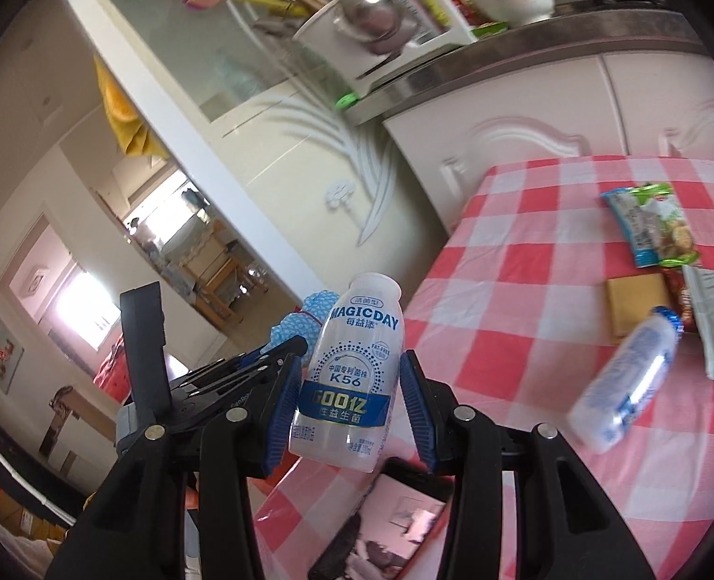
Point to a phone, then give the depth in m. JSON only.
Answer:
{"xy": [383, 528], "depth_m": 0.151}

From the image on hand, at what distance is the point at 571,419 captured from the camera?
13.4cm

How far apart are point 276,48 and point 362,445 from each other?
63.5 centimetres

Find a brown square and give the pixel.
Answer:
(634,304)

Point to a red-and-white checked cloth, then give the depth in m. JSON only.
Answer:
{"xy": [517, 272], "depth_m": 0.250}

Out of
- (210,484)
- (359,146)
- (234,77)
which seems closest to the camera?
(210,484)

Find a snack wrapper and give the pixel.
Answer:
(645, 228)

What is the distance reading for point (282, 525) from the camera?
195 mm

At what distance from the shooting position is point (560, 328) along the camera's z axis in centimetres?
18.4

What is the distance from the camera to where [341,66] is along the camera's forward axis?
35.5 centimetres

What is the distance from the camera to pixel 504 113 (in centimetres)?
32.2

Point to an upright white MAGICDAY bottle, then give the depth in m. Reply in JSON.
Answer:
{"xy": [351, 355], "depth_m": 0.116}

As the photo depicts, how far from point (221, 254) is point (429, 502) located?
2.35 meters

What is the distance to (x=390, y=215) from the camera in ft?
2.03

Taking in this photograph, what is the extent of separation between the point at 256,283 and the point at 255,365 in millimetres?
2487

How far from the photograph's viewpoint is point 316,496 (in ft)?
0.68

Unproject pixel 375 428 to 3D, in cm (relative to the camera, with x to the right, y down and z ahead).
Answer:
(0.8, 5.7, 10.7)

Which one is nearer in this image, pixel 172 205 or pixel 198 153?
pixel 198 153

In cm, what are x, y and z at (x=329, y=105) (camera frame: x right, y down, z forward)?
(-5.2, -36.6, 48.0)

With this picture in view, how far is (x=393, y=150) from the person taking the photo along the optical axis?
0.59 metres

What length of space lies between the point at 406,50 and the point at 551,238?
338 mm

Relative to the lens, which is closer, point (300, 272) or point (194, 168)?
point (194, 168)
